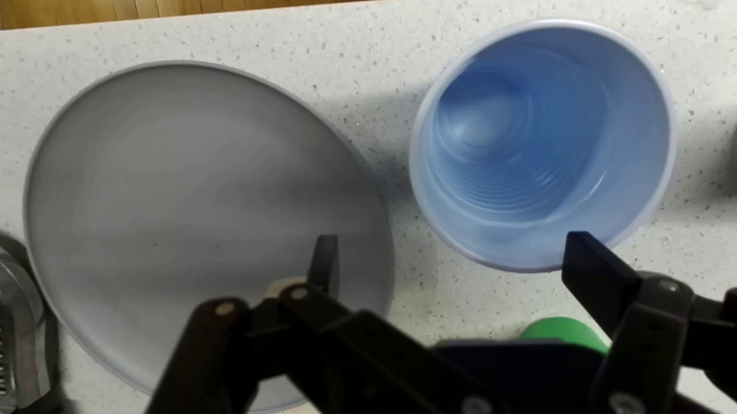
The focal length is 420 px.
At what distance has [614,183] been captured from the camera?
6.73 inches

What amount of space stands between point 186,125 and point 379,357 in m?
0.244

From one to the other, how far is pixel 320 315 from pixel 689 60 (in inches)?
10.64

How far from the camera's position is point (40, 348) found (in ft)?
1.050

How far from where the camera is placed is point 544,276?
0.294m

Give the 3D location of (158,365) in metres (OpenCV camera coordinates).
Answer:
(-0.171, 0.128, 0.339)

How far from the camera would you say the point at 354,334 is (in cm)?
9.1

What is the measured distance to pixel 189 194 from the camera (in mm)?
294

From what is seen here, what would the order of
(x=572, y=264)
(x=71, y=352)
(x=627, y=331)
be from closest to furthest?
(x=627, y=331) → (x=572, y=264) → (x=71, y=352)

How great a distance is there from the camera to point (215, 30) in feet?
0.866

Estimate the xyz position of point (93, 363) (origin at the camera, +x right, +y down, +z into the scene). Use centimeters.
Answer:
(-23.3, 13.1, 35.4)

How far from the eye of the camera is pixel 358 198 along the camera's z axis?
283mm

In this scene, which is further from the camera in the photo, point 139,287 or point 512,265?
point 139,287

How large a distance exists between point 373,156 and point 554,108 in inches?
4.38

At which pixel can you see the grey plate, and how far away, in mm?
(172, 202), 297 mm

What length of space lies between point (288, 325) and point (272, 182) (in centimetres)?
18.8

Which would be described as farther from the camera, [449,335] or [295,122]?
[449,335]

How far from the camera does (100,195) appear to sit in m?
0.296
